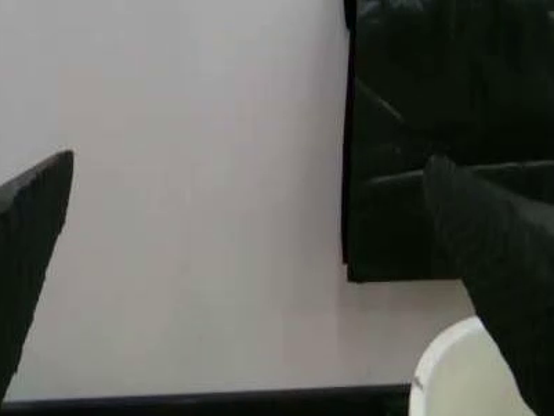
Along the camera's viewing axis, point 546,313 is 0.093 m out.
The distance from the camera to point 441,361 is 0.378 m.
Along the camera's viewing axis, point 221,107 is 0.520 m out.
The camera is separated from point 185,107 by 0.512 m.
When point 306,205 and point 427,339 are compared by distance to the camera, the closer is point 306,205.
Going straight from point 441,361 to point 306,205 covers 0.235 m.
